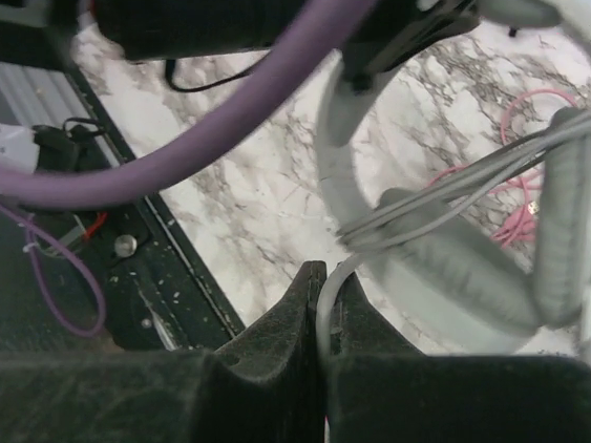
[request] Relative to the camera, is the point at (384, 199) nearer than the point at (26, 104)?
A: No
B: Yes
[reply] B
[request] Pick the farther one: the point at (110, 244) or the point at (513, 253).
A: the point at (513, 253)
B: the point at (110, 244)
[reply] B
[request] how far apart the point at (513, 253) and the point at (79, 110)
A: 59.9 centimetres
B: 35.4 centimetres
[reply] A
[request] For this image, determine the depth of the point at (290, 197).
A: 55.9 centimetres
B: 111.3 centimetres
[reply] A
[request] closest to cam between the point at (79, 110) and the point at (465, 402)?
A: the point at (465, 402)
B: the point at (79, 110)
[reply] A
[request] Let me check the distance from the point at (110, 244) to the point at (465, 402).
A: 63.2 centimetres
B: 99.6 centimetres
[reply] A
